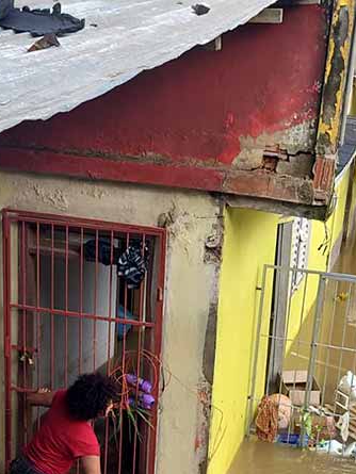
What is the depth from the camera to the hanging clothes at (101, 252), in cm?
627.7
